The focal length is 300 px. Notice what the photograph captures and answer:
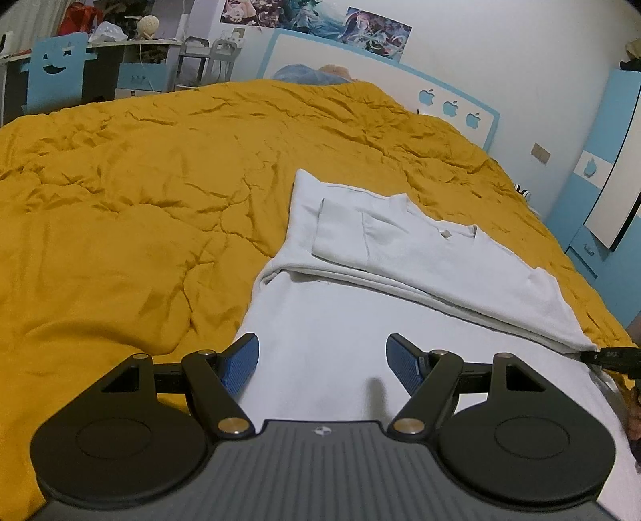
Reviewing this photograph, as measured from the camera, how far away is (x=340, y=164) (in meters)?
0.598

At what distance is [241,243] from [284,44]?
5.975ft

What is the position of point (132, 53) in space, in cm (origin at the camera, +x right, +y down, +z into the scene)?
(-119.1, -133.4, 122.6)

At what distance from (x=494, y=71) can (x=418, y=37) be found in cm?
50.9

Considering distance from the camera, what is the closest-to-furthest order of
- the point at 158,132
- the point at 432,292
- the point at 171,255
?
1. the point at 171,255
2. the point at 432,292
3. the point at 158,132

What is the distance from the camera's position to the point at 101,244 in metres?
0.181

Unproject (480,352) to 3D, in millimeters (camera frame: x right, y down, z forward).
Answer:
(143, 78, 236)

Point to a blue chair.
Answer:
(56, 68)

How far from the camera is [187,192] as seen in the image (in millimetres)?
293

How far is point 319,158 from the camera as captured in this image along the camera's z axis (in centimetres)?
57.8

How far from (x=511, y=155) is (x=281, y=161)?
5.717ft

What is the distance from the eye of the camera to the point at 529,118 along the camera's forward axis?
1.384 meters

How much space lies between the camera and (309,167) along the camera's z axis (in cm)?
50.4

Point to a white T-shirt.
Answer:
(400, 256)

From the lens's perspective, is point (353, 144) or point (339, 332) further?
point (353, 144)

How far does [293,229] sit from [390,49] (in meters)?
1.732

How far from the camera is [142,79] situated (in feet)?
4.261

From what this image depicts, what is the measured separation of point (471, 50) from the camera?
1.279 meters

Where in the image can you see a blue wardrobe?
(609,168)

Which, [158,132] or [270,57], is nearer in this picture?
[158,132]

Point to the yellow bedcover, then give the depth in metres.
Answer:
[140, 180], 0.284 metres
